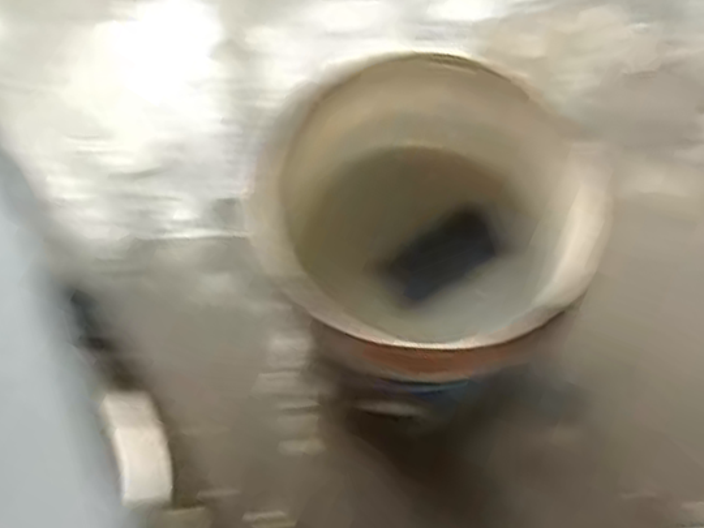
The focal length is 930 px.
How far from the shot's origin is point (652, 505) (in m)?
1.097

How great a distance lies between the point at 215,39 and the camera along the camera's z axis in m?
1.368

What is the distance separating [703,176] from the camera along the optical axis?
126.8cm

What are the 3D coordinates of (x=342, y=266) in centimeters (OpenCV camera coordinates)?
(-1.3, 0.3, 125.0)

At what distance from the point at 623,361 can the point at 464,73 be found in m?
0.457

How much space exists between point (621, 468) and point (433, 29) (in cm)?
67.5

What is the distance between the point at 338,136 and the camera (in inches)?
41.14

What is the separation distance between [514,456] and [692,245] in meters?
0.377

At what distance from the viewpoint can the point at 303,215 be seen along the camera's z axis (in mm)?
1179

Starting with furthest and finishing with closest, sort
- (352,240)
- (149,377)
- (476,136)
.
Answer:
1. (352,240)
2. (149,377)
3. (476,136)

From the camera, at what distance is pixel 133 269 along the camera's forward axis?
1.184 m

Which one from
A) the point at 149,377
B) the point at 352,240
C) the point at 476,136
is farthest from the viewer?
the point at 352,240

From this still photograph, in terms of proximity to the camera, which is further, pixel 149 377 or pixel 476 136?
pixel 149 377

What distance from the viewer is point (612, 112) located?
130.5cm

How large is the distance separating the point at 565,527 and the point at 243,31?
823mm

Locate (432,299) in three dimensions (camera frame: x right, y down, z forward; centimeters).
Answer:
(8.7, 3.8, 100.6)

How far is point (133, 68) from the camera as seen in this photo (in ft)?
4.381

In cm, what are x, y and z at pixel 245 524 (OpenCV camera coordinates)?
(-12.2, 30.0, 107.3)

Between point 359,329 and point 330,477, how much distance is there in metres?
0.377

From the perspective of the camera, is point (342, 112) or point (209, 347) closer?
point (342, 112)

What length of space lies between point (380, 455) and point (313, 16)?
2.172 feet

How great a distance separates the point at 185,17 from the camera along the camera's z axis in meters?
1.353

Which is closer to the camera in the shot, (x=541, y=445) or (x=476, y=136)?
(x=476, y=136)
